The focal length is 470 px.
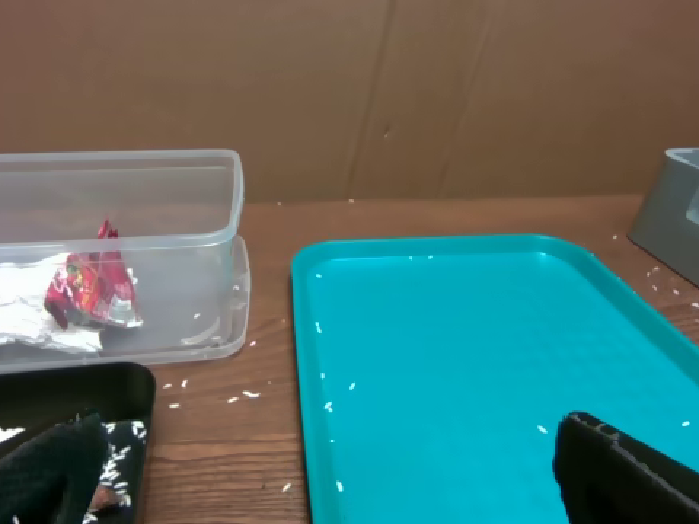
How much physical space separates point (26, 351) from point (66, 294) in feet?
0.19

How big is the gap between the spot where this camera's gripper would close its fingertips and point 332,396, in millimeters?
235

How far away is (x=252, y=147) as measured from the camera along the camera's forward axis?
60.2 centimetres

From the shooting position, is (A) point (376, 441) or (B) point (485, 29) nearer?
(A) point (376, 441)

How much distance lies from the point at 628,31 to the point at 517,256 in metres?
0.39

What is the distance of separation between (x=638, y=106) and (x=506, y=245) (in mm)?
388

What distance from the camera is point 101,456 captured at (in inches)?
3.69

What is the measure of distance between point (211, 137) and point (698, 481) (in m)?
0.59

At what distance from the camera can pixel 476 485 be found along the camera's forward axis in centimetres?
27.1

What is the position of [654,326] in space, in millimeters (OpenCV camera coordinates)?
(252, 54, 397)

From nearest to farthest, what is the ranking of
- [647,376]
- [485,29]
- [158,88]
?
[647,376]
[158,88]
[485,29]

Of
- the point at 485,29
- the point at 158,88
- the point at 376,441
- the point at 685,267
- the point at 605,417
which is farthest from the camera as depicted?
the point at 485,29

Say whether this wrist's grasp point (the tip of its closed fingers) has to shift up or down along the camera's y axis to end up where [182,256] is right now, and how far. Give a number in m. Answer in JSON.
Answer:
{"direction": "up", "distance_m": 0.037}

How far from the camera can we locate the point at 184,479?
0.27m

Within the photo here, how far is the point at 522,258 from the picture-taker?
506 millimetres

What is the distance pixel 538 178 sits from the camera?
2.382ft

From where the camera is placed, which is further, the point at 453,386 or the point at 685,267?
the point at 685,267

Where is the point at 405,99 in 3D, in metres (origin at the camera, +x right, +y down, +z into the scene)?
(0.072, -0.211, 0.619)

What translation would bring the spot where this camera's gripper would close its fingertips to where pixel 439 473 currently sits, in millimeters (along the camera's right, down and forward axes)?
(56, 89, 181)

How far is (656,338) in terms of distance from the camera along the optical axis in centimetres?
39.1

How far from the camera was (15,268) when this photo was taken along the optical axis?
29.1cm

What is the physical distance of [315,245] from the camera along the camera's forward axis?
470mm

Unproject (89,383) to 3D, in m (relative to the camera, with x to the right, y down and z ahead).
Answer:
(-0.159, 0.074, 0.282)

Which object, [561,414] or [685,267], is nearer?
[561,414]

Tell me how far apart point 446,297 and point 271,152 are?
0.31 meters

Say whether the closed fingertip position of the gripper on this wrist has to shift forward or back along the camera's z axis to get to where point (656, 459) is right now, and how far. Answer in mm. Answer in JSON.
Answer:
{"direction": "back", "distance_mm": 22}

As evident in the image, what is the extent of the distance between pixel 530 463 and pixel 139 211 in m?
0.39
